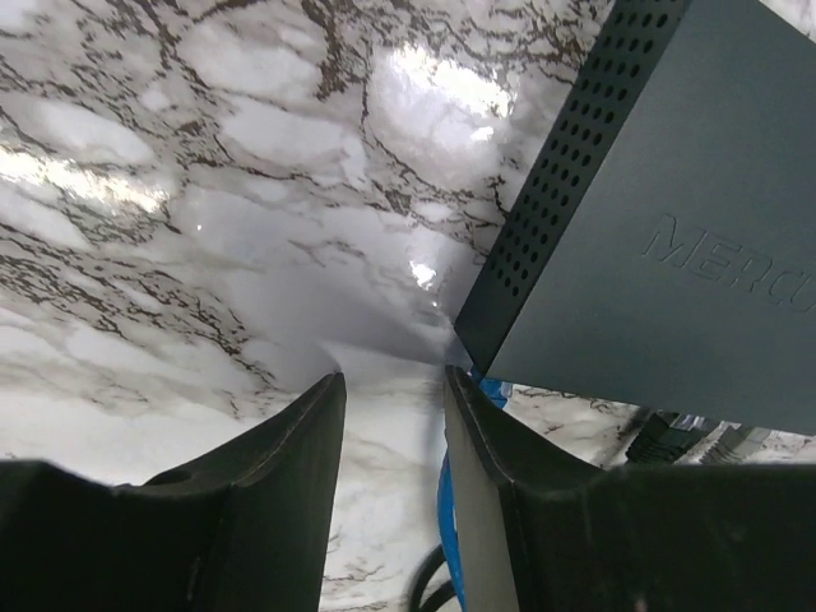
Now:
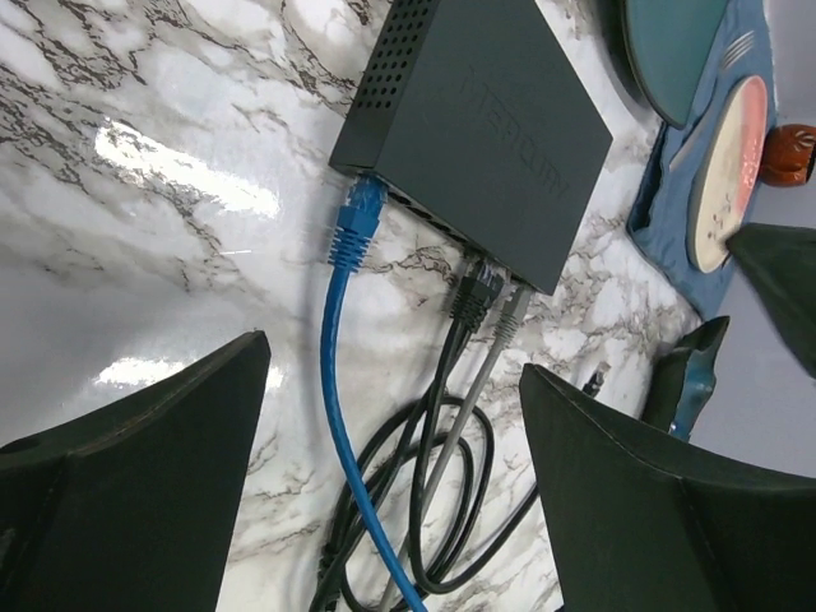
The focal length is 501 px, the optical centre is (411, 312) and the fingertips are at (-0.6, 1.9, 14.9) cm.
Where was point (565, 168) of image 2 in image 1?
out of view
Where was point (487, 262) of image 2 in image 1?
[688, 413]
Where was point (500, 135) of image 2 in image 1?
[724, 282]
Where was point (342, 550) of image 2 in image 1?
out of view
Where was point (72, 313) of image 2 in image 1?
[120, 434]
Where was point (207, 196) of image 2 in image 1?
[256, 335]
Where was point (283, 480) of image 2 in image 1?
[345, 569]
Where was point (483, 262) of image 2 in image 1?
[681, 413]
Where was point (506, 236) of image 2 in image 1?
[717, 393]
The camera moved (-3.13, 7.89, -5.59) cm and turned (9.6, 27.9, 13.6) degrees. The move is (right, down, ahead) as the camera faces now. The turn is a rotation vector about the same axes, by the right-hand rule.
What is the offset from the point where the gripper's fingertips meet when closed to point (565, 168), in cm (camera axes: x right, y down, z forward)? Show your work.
Same point in image 1: out of view, so can't triangulate
Estimated depth ≈ 25.8 cm
Right of the camera = (x - centre x) · depth / focal length = (565 - 411) · 25.8 / 501 = 7.9 cm
Down from the camera = (y - centre y) · depth / focal length = (168 - 312) · 25.8 / 501 = -7.4 cm
Offset = (right, down, depth) - fingertips = (7.9, -7.4, 25.8) - (-0.6, 1.9, 14.9) = (8.5, -9.3, 10.9) cm
If I closed now, would that point be between the fingertips? no
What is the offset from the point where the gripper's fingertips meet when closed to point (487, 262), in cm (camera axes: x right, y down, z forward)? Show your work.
Same point in image 1: (688, 413)
Lens distortion: small
Corrected for the turn = (688, 413) rotated by (-9.6, -27.9, -13.6) degrees = (449, 449)
Parallax in y = 449 - 262 = 187 px
Pixels from centre = 449 - 312 = 137 px
Depth = (focal length · move down - pixels from centre · move ahead) / parallax = (501 · 7.89 - 137 · (-5.59)) / 187 = (3952.89 - (-765.83)) / 187 = 4718.72 / 187 = 25.2 cm
Right of the camera = (x - centre x) · depth / focal length = (487 - 411) · 25.2 / 501 = 3.8 cm
Down from the camera = (y - centre y) · depth / focal length = (262 - 312) · 25.2 / 501 = -2.5 cm
Offset = (right, down, depth) - fingertips = (3.8, -2.5, 25.2) - (-0.6, 1.9, 14.9) = (4.4, -4.4, 10.3) cm
If I closed now, would that point be between the fingertips? no
